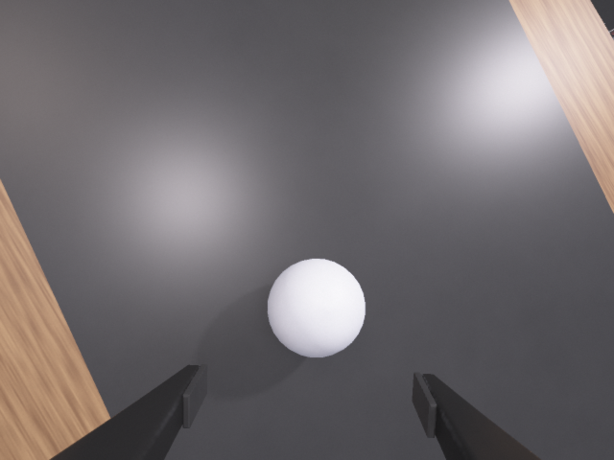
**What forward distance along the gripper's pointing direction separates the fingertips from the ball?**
5.3 centimetres

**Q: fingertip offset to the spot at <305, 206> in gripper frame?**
0.4 centimetres left, 4.8 centimetres up, 11.0 centimetres forward

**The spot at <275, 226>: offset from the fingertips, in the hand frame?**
1.9 centimetres left, 3.8 centimetres up, 10.4 centimetres forward

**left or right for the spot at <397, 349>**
right

